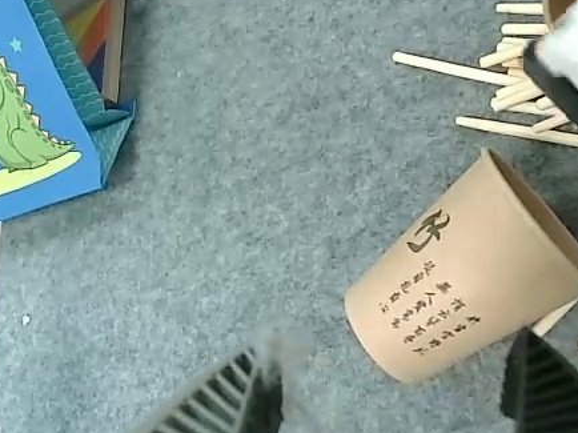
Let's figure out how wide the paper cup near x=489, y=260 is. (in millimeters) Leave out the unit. 57
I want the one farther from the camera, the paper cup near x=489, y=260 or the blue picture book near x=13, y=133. blue picture book
